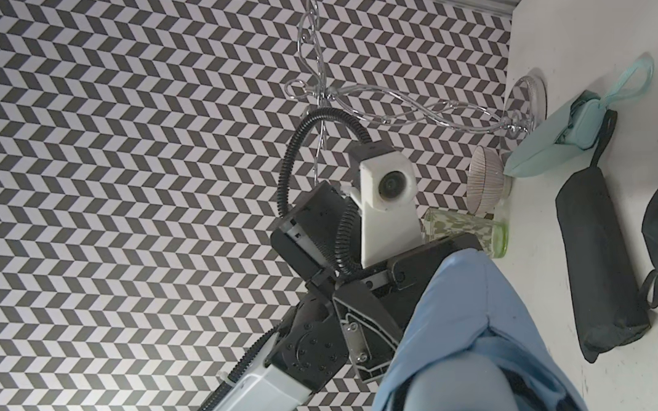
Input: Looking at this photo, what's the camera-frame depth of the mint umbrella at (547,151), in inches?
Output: About 18.1 inches
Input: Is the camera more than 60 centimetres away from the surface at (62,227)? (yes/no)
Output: Yes
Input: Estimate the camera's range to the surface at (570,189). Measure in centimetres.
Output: About 39.0 centimetres
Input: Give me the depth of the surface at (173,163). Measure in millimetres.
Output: About 790 millimetres
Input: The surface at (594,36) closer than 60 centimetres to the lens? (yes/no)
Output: Yes
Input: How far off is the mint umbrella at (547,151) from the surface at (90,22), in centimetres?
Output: About 73.9 centimetres
